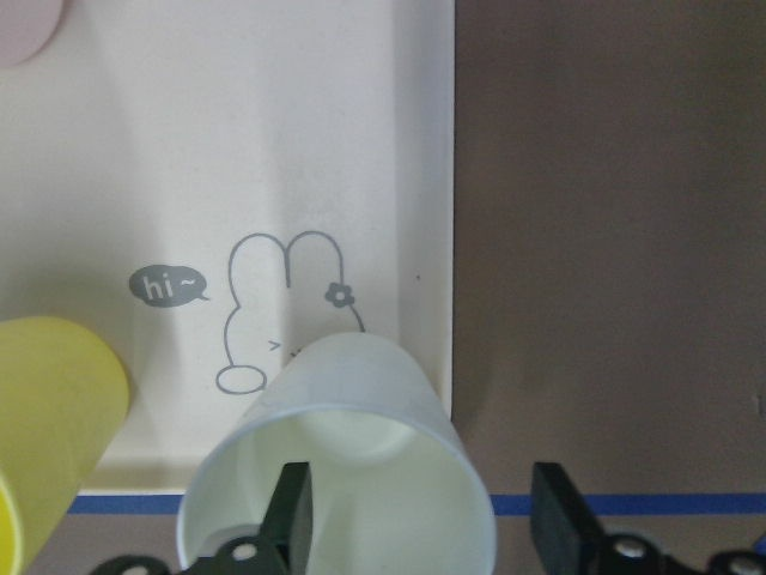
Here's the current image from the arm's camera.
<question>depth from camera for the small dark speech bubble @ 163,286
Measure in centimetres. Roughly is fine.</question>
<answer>About 20 centimetres from the camera.</answer>
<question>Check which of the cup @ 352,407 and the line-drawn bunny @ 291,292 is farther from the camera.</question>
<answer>The line-drawn bunny is farther.</answer>
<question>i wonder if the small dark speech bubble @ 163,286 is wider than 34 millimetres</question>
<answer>nope</answer>
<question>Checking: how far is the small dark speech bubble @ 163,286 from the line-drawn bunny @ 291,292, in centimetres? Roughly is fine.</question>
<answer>Looks like 5 centimetres.</answer>
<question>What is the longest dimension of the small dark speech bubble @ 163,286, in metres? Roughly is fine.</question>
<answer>Around 0.03 metres long.</answer>
